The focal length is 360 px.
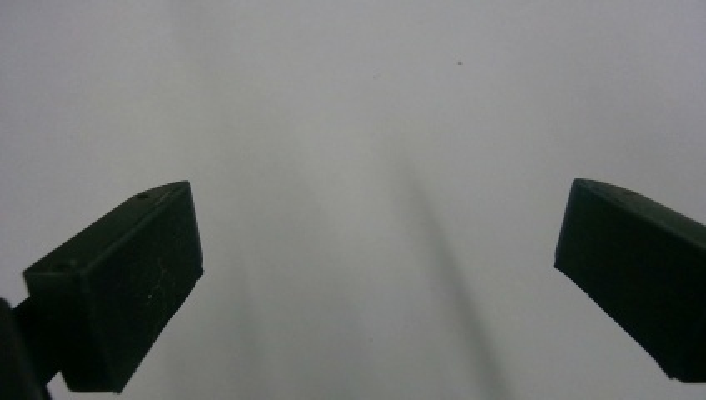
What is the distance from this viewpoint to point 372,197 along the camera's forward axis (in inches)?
7.28

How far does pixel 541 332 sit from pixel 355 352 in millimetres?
85

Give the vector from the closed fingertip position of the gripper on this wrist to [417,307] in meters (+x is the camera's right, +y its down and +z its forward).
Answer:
(0.022, 0.044, 0.057)

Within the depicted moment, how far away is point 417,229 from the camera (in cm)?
17.9

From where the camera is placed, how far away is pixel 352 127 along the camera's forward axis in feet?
0.642

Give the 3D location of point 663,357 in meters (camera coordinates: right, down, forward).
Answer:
(0.057, 0.029, 0.066)

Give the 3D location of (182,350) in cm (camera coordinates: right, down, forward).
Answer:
(-8.4, 7.5, 17.8)

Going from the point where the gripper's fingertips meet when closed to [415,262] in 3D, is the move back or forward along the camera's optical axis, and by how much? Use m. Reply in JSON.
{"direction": "forward", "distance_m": 0.063}

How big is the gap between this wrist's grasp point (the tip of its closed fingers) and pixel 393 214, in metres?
0.070

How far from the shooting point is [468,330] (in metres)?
0.165

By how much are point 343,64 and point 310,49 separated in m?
0.023

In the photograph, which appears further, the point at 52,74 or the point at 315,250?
the point at 52,74

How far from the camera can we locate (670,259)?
2.52 inches

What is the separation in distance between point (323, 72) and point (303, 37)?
2.8 cm

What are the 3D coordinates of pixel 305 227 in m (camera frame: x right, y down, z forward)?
(-0.024, 0.014, 0.185)

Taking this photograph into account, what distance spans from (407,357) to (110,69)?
0.787 ft

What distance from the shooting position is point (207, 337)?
0.178m

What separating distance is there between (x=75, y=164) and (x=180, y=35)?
99 mm

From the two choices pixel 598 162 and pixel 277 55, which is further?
pixel 277 55

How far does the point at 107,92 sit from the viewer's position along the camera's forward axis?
21.9 centimetres

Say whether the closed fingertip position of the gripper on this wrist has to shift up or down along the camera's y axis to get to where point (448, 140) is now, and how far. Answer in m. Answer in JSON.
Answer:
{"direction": "up", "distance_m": 0.037}

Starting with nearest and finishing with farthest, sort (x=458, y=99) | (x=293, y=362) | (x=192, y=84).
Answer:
(x=293, y=362)
(x=458, y=99)
(x=192, y=84)

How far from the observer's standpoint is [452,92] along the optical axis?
0.194 meters

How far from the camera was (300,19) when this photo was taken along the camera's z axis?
0.217 m

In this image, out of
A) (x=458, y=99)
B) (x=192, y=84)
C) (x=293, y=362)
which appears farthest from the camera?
(x=192, y=84)

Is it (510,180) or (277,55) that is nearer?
(510,180)

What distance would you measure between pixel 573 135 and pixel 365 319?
0.138m
